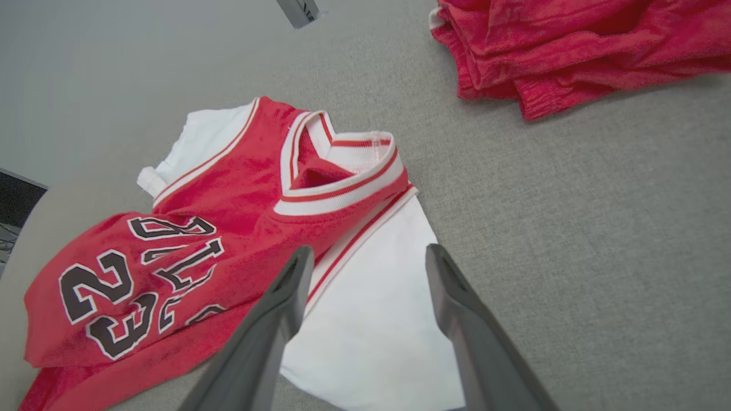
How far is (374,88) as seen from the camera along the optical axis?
0.236 metres

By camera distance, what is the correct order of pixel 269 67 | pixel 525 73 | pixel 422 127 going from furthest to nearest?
pixel 269 67, pixel 422 127, pixel 525 73

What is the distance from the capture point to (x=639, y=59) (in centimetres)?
14.3

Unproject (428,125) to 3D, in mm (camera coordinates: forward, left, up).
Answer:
(201, -46, 57)

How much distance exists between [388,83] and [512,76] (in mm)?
99

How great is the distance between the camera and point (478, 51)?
160 mm

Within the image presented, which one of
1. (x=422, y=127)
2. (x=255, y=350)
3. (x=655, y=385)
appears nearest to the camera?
(x=255, y=350)

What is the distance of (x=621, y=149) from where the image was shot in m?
0.154

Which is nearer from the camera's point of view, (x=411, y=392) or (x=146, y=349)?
(x=411, y=392)

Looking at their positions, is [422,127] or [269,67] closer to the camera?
[422,127]

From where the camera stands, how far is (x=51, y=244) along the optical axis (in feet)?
1.241

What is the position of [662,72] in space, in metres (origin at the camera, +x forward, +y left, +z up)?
(0.146, -0.164, 0.074)

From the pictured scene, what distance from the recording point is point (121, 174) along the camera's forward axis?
14.60 inches

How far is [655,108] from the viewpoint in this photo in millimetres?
153

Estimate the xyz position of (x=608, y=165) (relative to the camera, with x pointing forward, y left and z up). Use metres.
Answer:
(0.154, -0.136, 0.022)

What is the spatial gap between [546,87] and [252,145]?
22.7cm

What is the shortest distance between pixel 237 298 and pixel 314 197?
9.0 centimetres

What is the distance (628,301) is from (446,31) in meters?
0.202

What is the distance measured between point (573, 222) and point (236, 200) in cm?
23.6

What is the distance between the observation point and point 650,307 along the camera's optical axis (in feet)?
0.419

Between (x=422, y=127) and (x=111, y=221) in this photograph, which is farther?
(x=111, y=221)

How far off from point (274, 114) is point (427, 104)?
13.6cm

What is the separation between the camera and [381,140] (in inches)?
7.83
